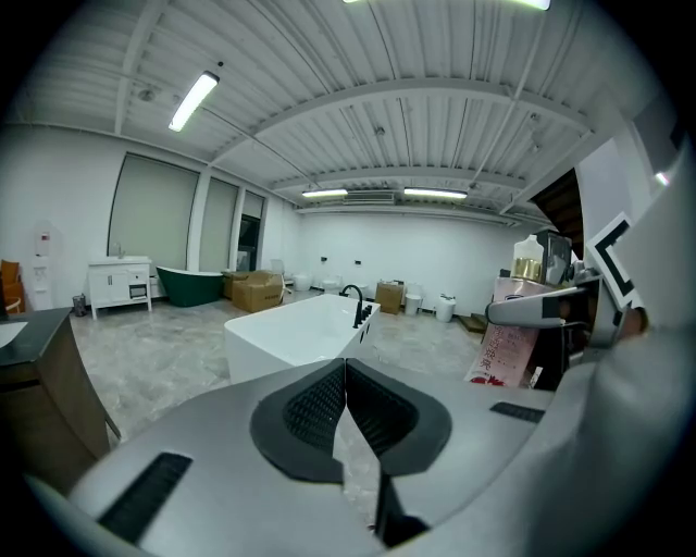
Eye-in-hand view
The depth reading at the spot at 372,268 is 4.59 m.
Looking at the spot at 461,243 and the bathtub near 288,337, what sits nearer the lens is the bathtub near 288,337.
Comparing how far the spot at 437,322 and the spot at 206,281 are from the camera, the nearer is the spot at 206,281.
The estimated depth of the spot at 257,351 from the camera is 0.75 m.
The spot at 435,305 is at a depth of 3.97 m.
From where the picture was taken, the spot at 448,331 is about 2.81 m away.
